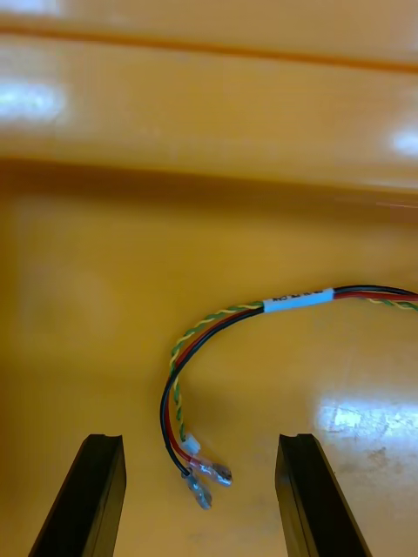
distance from camera to the point at (389, 133) (meters)?
=> approx. 0.107 metres
What is the distance between the camera and the point at (291, 413) (meters)?
=> approx. 0.138 metres
distance from camera to the point at (172, 191) (meters)?
=> approx. 0.113 metres
